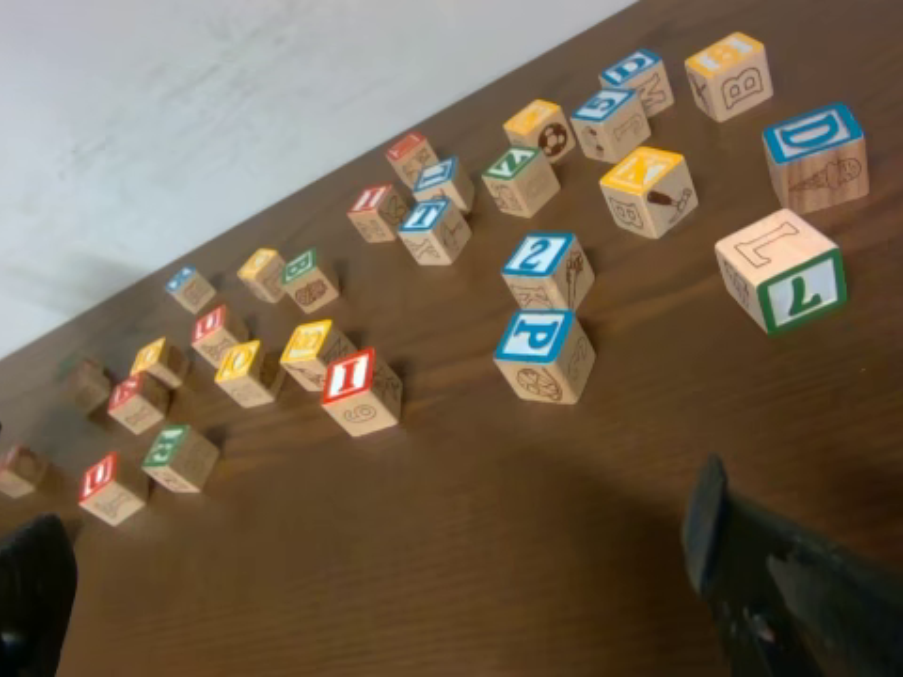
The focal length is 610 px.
**Which would a vertical shutter slit moving right-to-left across the frame expose last, the yellow block at (x=738, y=46) or the cube at (x=546, y=350)?**
The cube.

**To separate the yellow block at (x=738, y=46) from the gripper, is it good advice to move the yellow block at (x=738, y=46) toward the camera image's right?**
Yes.

